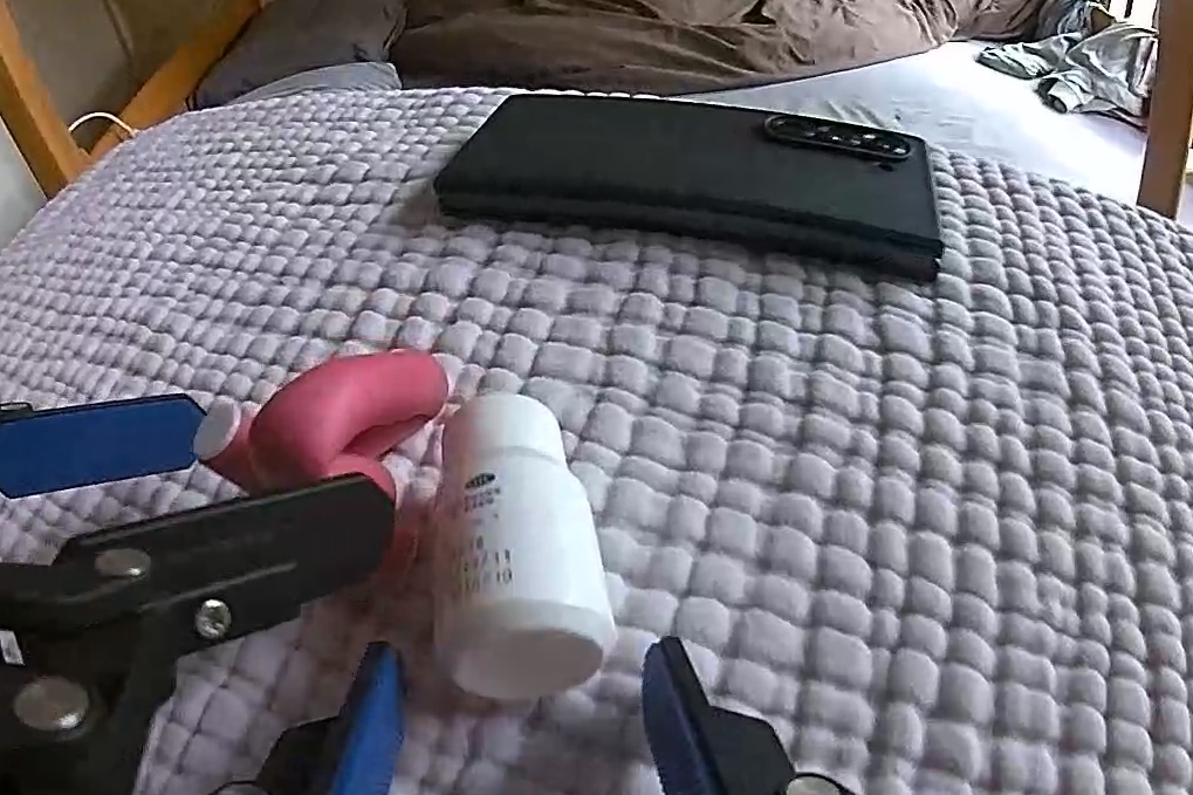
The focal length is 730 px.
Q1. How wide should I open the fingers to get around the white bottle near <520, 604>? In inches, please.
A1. 1.1 in

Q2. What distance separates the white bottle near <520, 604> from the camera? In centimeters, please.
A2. 10.9 cm

